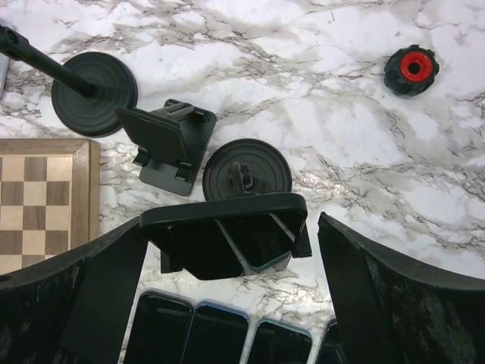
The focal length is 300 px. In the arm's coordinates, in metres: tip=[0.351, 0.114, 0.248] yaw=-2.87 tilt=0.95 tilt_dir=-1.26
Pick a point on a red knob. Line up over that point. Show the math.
Red knob: pixel (411, 67)
Going straight down, the gripper lands at: (232, 222)
Error right in the image ≈ 0.198 m
Error up in the image ≈ 0.173 m
Image right, in the arm's axes = (cos(yaw), sin(yaw)) = (cos(-2.87), sin(-2.87)) = (-0.963, -0.268)
Image up, in the arm's axes = (-sin(yaw), cos(yaw)) = (0.268, -0.963)
Move = error right × image right + error up × image up = 0.198 × (-0.963, -0.268) + 0.173 × (0.268, -0.963) = (-0.144, -0.220) m
Target = tip + move = (0.351, 0.114) + (-0.144, -0.220) = (0.207, -0.106) m
Length of the move = √((-0.144)² + (-0.220)²) = 0.263 m
Already lined up (within 0.02 m)? 0.263 ≥ 0.02, so no
